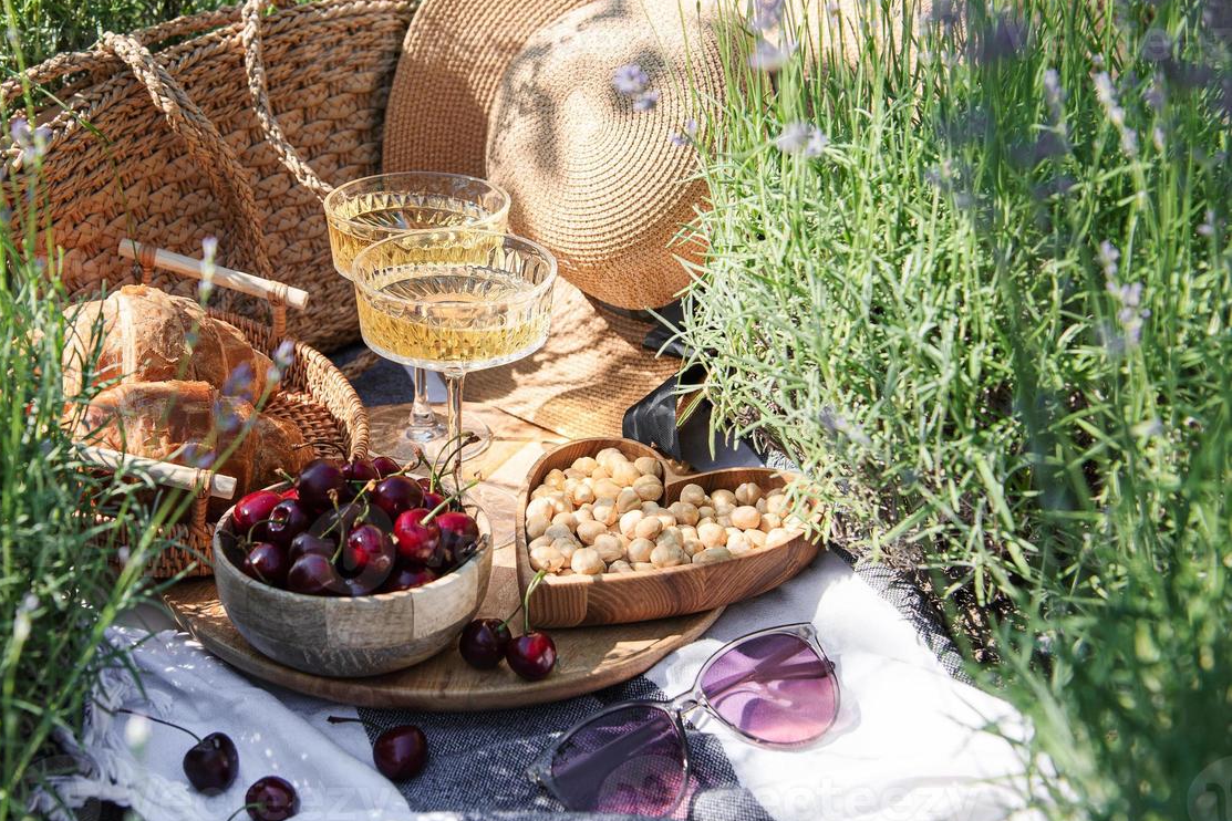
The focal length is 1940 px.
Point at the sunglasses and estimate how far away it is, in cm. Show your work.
Position in the image: (654, 733)
Endpoints: (550, 791), (829, 662)
Apparent span = √((829 − 550)² + (791 − 662)²) = 307 px
True span ≈ 15.0 cm
Depth = focal length × true span ÷ apparent span = 1940 × 15.0 ÷ 307 = 94.8 cm
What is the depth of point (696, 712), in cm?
97.2
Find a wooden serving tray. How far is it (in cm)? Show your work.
Position in the image: (445, 668)
Endpoints: (197, 640), (707, 630)
Apparent span = √((707 − 197)² + (640 − 630)²) = 510 px
True span ≈ 25.9 cm
Depth = focal length × true span ÷ apparent span = 1940 × 25.9 ÷ 510 = 98.5 cm
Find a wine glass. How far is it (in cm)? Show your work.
Position in the image: (399, 217)
Endpoints: (405, 172), (434, 453)
Apparent span = √((434 − 405)² + (453 − 172)²) = 282 px
True span ≈ 17.6 cm
Depth = focal length × true span ÷ apparent span = 1940 × 17.6 ÷ 282 = 121.1 cm
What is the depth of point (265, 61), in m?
1.23
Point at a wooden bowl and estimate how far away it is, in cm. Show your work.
Position in the image: (665, 579)
Endpoints: (520, 573), (821, 543)
Apparent span = √((821 − 520)² + (573 − 543)²) = 302 px
True span ≈ 15.5 cm
Depth = focal length × true span ÷ apparent span = 1940 × 15.5 ÷ 302 = 99.6 cm
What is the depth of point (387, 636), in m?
0.94
